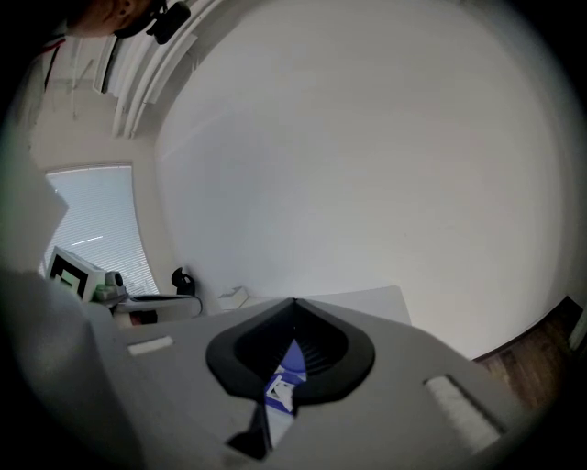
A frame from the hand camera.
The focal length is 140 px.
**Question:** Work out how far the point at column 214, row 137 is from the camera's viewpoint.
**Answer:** 0.581 m.

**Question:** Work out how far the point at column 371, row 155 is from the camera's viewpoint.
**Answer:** 0.346 m.

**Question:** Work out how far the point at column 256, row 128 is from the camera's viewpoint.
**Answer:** 0.473 m.

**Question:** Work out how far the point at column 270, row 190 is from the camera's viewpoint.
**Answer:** 0.510 m.

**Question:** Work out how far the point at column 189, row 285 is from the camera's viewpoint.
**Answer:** 0.868 m.

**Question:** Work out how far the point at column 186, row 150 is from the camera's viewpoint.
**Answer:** 0.717 m.

